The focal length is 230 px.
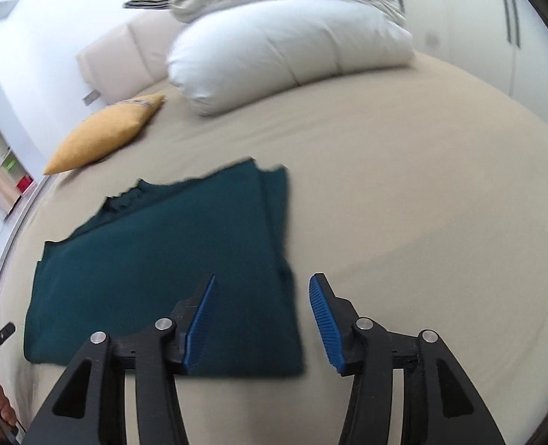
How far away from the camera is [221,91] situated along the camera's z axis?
0.373m

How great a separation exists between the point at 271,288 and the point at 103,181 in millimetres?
446

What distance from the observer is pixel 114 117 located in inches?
19.00

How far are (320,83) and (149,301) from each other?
46.4cm

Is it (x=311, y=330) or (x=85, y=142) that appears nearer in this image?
(x=311, y=330)

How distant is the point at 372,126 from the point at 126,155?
500 millimetres

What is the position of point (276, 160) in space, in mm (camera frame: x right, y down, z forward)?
(4, -73, 263)

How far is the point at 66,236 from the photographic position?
0.996 feet

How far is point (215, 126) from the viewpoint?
14.44 inches

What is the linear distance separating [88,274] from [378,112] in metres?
0.454

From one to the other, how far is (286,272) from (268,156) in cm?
15.4

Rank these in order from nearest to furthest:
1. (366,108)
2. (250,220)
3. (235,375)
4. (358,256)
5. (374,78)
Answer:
(235,375) < (358,256) < (250,220) < (366,108) < (374,78)

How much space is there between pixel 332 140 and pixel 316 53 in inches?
9.49

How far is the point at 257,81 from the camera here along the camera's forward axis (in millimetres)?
379

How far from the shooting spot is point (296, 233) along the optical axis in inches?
7.69

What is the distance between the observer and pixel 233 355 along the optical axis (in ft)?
0.456

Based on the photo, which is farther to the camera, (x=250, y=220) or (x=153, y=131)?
(x=153, y=131)

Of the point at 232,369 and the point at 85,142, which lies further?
the point at 85,142

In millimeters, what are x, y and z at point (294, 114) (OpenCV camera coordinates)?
(32, -165, 324)

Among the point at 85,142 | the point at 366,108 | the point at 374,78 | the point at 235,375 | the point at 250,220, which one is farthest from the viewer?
the point at 85,142

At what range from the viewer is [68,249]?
0.875 feet

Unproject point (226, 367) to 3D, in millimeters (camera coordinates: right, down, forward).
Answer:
(-32, 101, 135)

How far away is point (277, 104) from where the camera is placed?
35.9 centimetres
